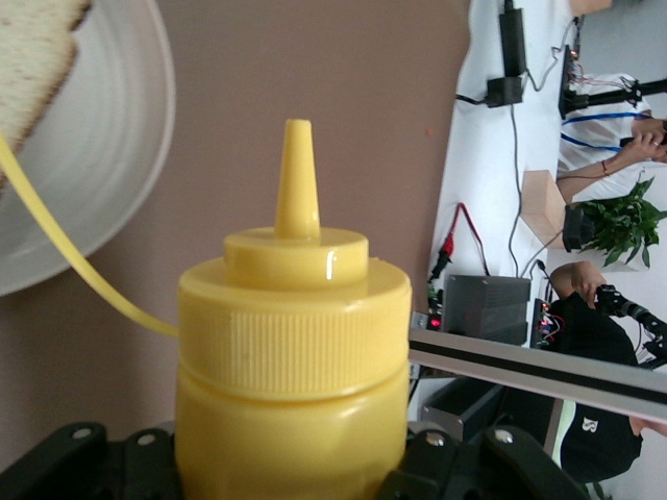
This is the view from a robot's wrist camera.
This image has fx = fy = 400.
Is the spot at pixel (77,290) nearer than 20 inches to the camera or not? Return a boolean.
True

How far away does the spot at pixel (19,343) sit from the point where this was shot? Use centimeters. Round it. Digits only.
19

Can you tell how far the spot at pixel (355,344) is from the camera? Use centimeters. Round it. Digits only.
8

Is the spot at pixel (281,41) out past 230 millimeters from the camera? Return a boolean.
True

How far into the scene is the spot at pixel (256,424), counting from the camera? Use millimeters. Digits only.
78

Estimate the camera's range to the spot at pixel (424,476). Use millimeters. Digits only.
93

